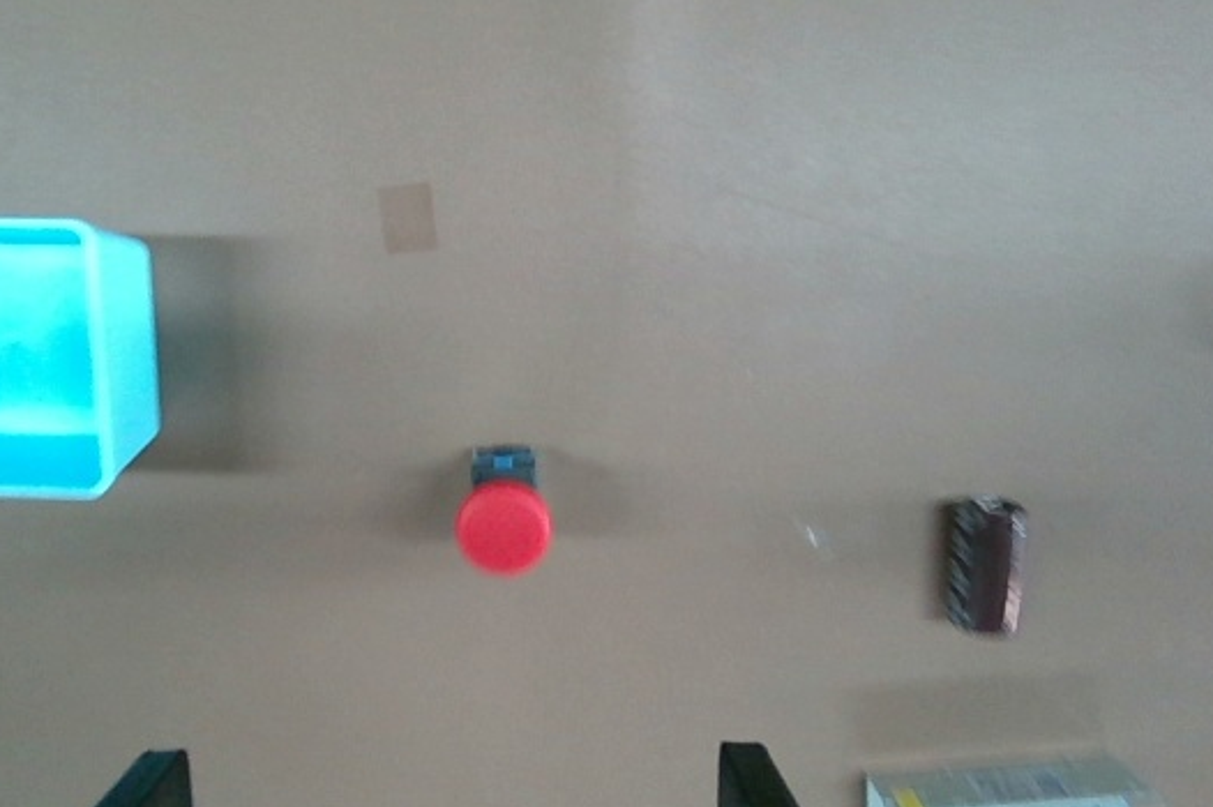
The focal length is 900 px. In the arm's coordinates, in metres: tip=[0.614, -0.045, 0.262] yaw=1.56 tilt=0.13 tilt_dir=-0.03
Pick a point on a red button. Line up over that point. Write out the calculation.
Red button: at (501, 517)
Spot straight below the gripper: (495, 448)
Gap right in the image ≈ 0.004 m
Gap up in the image ≈ -0.015 m
Image right, in the arm's axes = (cos(yaw), sin(yaw)) = (cos(1.56), sin(1.56)) = (0.011, 1.000)
Image up, in the arm's axes = (-sin(yaw), cos(yaw)) = (-1.000, 0.011)
Move = gap right × image right + gap up × image up = 0.004 × (0.011, 1.000) + (-0.015) × (-1.000, 0.011) = (0.015, 0.004) m
Goal = tip + move = (0.614, -0.045) + (0.015, 0.004) = (0.629, -0.041) m
Distance to move = √(0.015² + 0.004²) = 0.016 m
Lined up already (within 0.02 m)? 0.016 < 0.02, so yes
